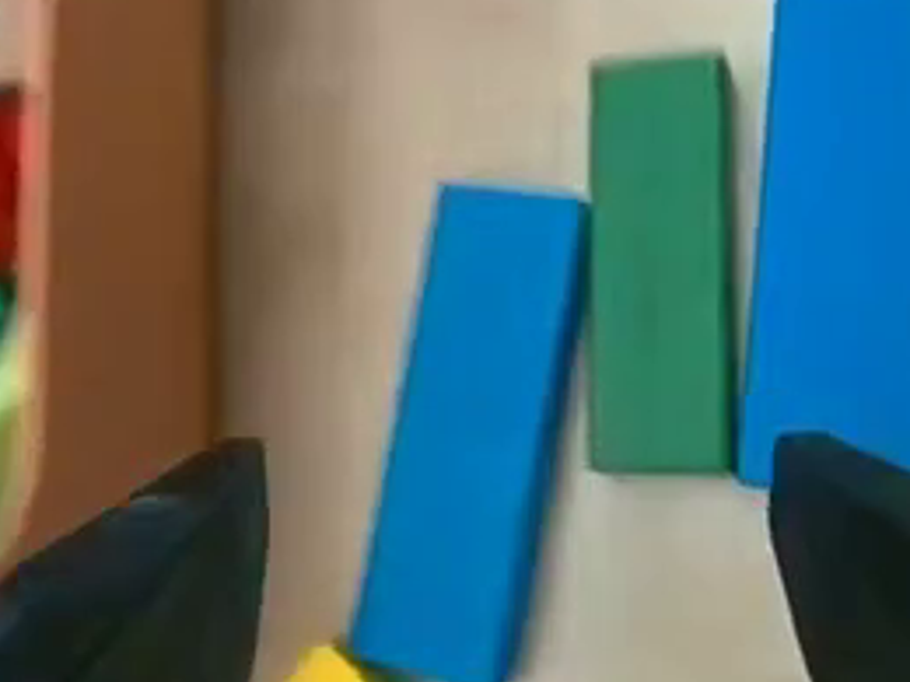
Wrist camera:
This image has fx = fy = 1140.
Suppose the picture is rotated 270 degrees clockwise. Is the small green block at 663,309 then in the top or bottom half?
top
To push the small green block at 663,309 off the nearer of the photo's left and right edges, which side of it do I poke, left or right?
left
